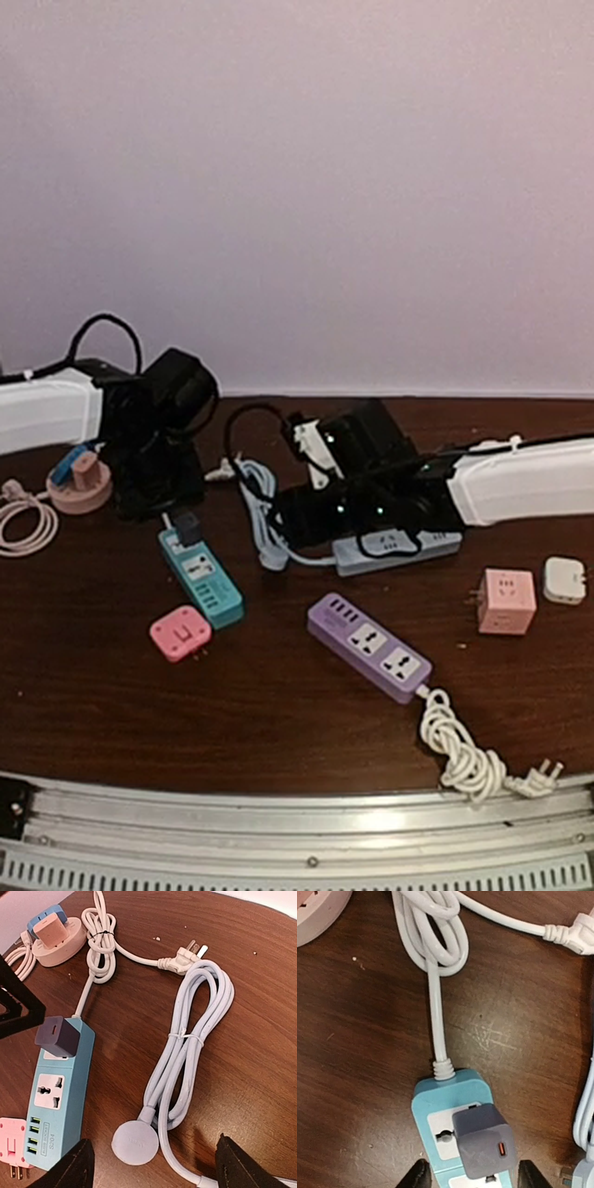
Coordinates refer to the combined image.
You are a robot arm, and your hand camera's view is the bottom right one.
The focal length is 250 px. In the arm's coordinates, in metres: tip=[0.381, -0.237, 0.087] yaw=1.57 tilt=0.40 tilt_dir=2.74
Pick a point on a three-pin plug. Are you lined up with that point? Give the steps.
Three-pin plug: pixel (586, 931)
Going straight down, the gripper lands at: (468, 1151)
Offset right in the image ≈ 0.092 m
Offset up in the image ≈ 0.132 m
Image right, in the arm's axes = (cos(yaw), sin(yaw)) = (cos(1.57), sin(1.57)) = (0.001, 1.000)
Image up, in the arm's axes = (-sin(yaw), cos(yaw)) = (-1.000, 0.001)
Move = offset right · image right + offset up · image up = 0.092 · (0.001, 1.000) + 0.132 · (-1.000, 0.001) = (-0.132, 0.092) m
New position = tip + move = (0.381, -0.237) + (-0.132, 0.092) = (0.249, -0.145) m
Length of the move = √((-0.132)² + 0.092²) = 0.161 m
Lined up (within 0.02 m)? 0.161 ≥ 0.02, so no
